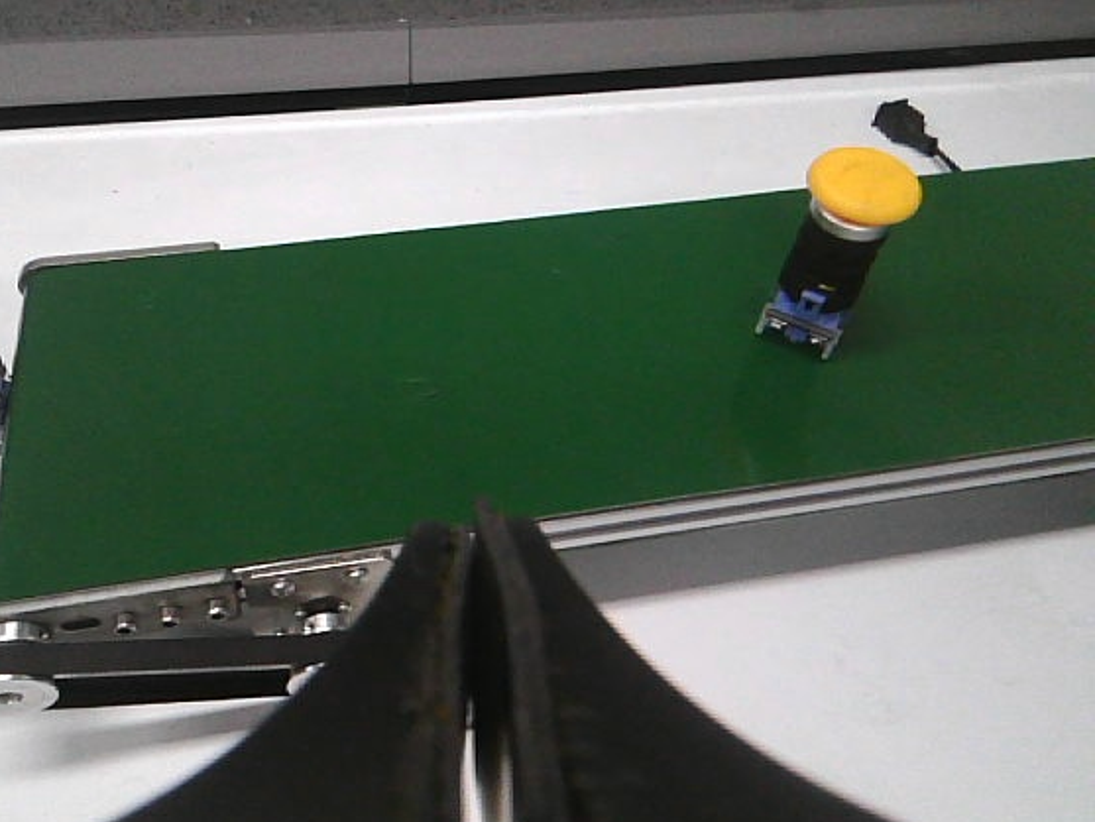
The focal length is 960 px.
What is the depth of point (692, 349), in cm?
37.8
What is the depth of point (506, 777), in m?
0.089
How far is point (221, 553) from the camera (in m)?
0.315
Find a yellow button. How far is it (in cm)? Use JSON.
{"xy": [862, 185], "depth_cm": 32.0}
